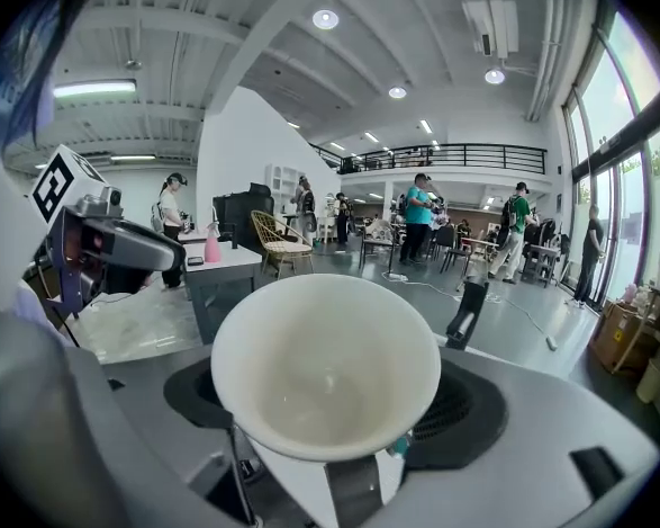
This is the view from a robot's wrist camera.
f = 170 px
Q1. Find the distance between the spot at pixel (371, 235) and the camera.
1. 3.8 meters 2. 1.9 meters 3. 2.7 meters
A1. 3

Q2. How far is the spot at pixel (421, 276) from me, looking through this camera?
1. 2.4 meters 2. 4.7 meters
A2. 1

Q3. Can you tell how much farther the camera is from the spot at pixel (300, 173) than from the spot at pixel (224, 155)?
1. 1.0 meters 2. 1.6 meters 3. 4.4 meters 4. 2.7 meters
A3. 2

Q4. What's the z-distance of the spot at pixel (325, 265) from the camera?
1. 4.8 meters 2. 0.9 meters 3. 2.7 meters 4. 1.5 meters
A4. 3

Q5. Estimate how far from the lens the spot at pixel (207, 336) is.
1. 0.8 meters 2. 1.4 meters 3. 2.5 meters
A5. 1

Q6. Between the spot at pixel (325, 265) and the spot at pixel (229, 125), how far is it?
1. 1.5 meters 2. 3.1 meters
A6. 2

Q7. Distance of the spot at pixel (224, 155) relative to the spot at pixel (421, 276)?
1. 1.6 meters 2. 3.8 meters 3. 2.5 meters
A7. 2

